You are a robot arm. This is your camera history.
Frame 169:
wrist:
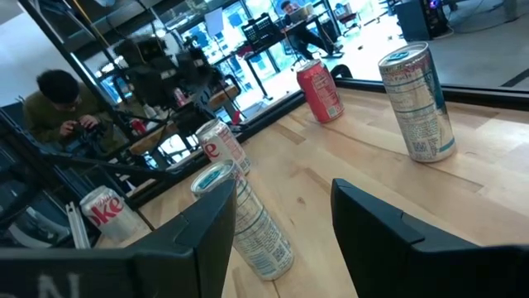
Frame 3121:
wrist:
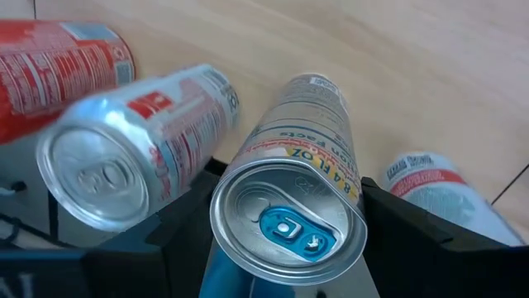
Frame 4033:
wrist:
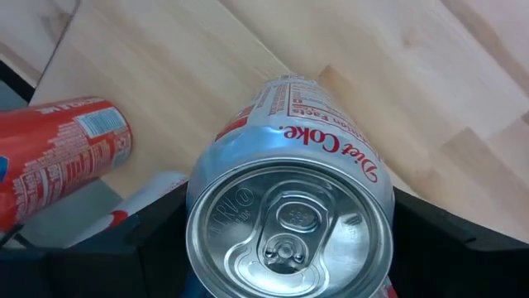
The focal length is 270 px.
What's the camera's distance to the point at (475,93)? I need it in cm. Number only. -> 22
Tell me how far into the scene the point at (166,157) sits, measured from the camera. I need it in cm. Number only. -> 24
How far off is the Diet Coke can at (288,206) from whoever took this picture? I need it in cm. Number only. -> 7
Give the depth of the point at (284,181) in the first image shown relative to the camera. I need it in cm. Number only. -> 46
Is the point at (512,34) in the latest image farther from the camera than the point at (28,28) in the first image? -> no
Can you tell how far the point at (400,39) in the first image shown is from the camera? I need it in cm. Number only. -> 317
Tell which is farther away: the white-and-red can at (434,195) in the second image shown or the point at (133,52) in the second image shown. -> point at (133,52) in the second image shown
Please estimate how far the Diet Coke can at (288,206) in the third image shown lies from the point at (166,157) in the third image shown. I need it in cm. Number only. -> 19
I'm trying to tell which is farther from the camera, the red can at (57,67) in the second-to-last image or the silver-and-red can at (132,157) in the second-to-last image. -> red can
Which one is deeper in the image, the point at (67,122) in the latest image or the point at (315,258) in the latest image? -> point at (67,122) in the latest image
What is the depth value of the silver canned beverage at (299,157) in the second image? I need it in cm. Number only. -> 9
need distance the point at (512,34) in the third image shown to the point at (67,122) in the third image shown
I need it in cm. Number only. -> 33
